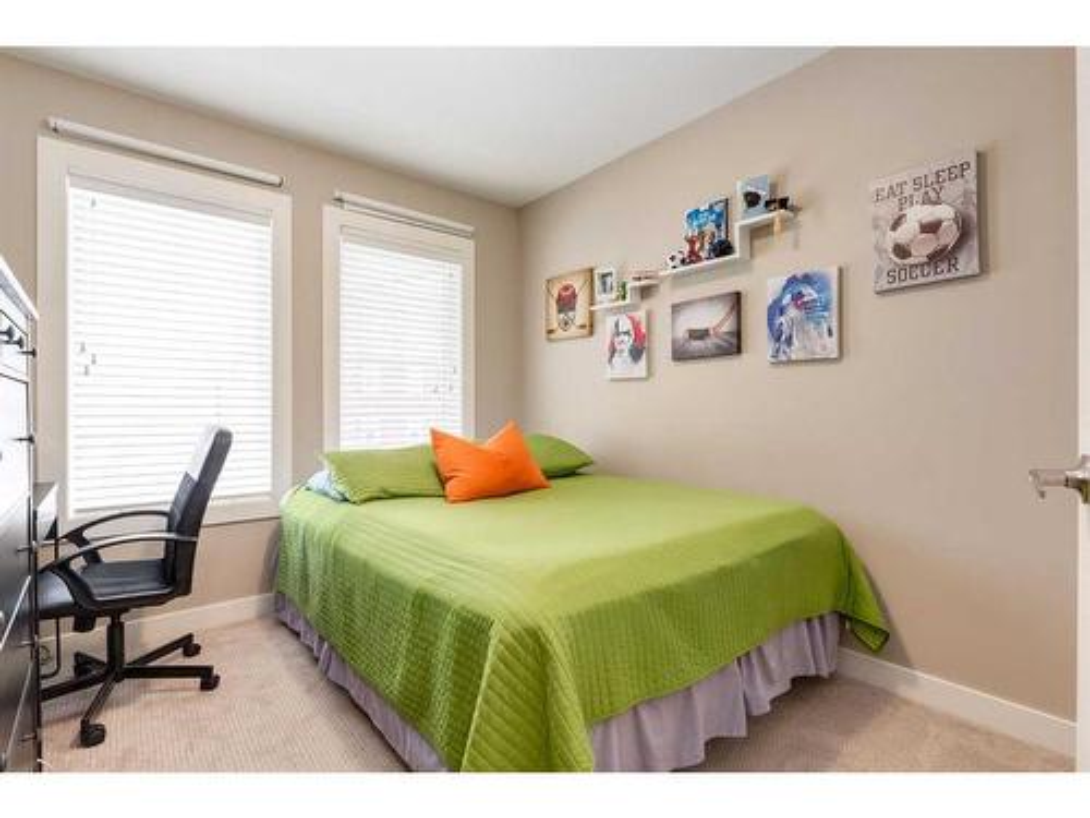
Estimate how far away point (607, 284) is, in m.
3.150
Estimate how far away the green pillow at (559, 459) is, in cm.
303.1
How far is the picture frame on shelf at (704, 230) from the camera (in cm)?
257.6
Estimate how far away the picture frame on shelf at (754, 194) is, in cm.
238.6
